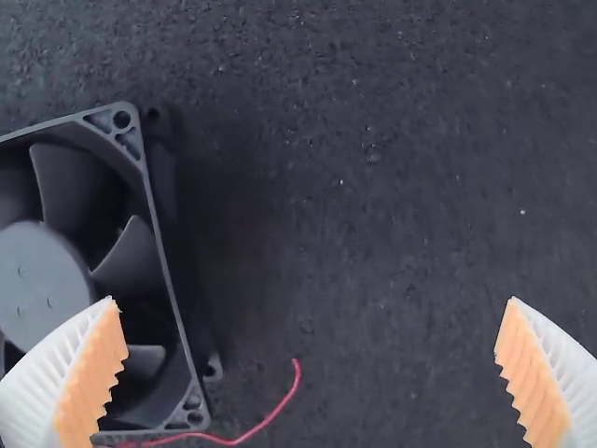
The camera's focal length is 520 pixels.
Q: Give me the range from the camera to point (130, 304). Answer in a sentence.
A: The camera is separated from point (130, 304) by 0.132 m.
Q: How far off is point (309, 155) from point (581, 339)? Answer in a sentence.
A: Measured point to point, point (581, 339) and point (309, 155) are 0.123 m apart.
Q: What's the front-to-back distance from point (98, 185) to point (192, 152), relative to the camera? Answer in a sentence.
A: The range offset of point (192, 152) beyond point (98, 185) is 0.021 m.
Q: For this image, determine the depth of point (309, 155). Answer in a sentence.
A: The picture puts point (309, 155) at a depth of 0.150 m.
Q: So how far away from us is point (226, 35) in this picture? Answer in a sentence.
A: Point (226, 35) sits 0.141 m from the camera.
